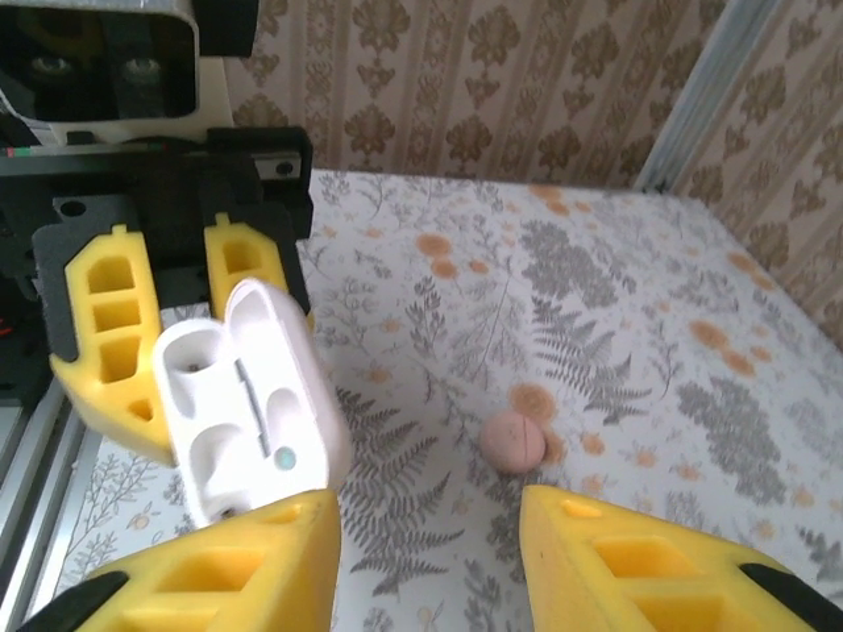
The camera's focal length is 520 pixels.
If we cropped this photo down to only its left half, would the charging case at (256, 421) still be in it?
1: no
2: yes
2: yes
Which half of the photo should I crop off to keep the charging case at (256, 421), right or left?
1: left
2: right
2: right
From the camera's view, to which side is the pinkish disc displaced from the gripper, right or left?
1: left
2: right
2: right
